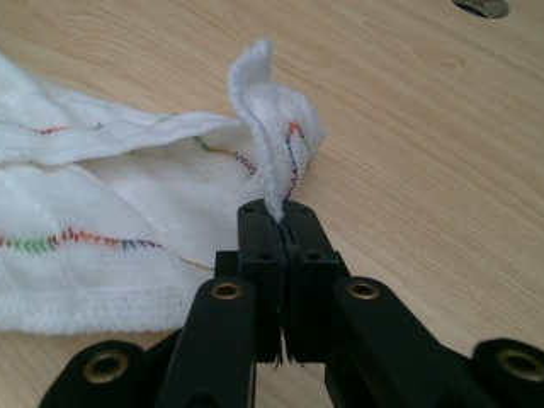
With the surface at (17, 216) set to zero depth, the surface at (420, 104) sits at 12.6 cm.
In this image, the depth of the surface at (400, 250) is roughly 17.2 cm.
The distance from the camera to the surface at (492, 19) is 29.3 cm.
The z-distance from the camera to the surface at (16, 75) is 15.3 cm.
